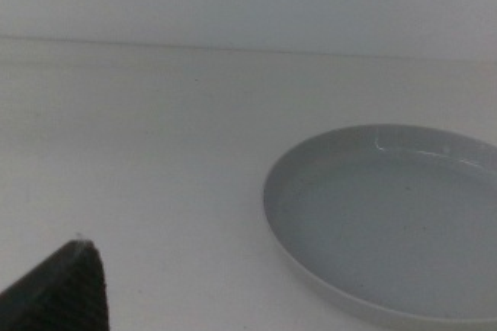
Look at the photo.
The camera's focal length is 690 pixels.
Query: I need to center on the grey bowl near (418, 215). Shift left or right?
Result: right
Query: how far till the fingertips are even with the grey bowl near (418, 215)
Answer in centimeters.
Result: 27.2 centimeters
